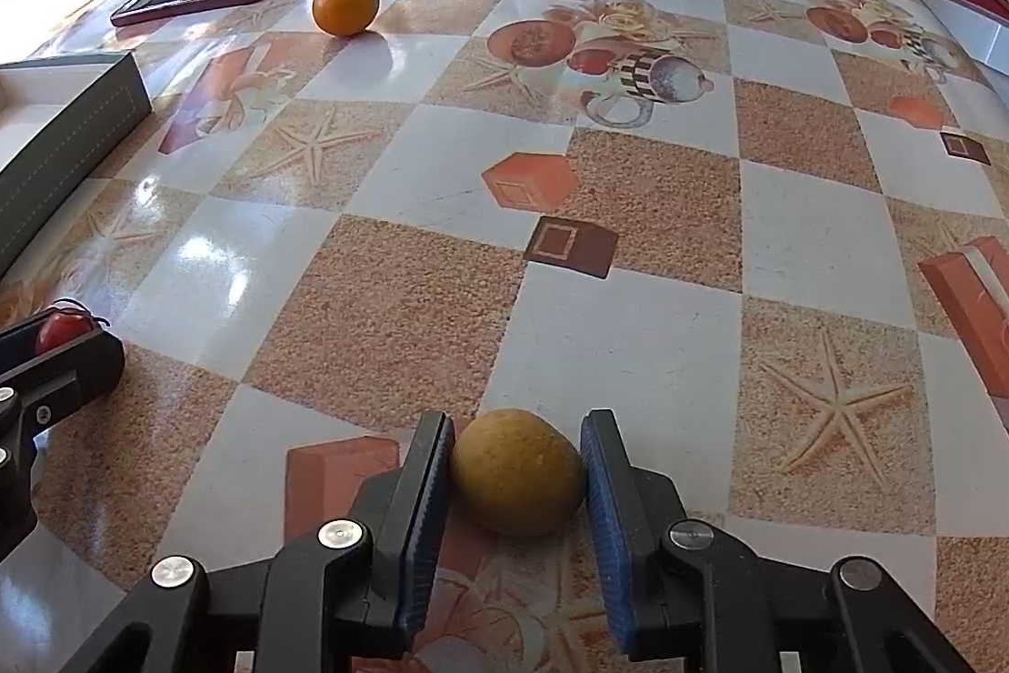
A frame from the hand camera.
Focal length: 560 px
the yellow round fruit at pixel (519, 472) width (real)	2.8 centimeters
